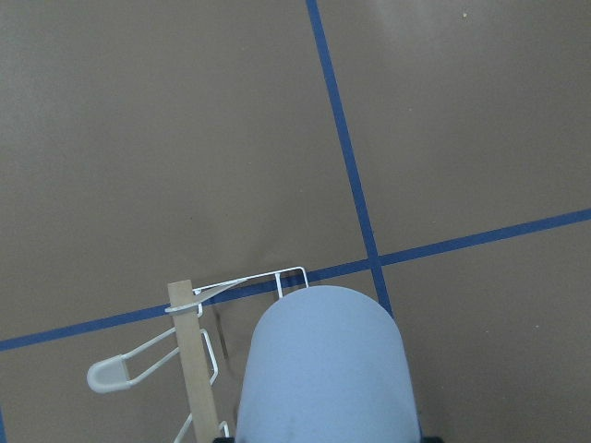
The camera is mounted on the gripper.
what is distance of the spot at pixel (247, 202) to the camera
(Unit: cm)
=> About 42.2 cm from the camera.
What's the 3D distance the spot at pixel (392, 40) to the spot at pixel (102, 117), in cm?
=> About 30.0 cm.
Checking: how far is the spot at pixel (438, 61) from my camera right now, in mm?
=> It's roughly 413 mm from the lens.
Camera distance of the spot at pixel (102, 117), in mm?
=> 437 mm or so.
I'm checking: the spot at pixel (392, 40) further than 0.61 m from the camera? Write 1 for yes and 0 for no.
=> 0
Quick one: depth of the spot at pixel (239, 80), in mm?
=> It's 428 mm away.
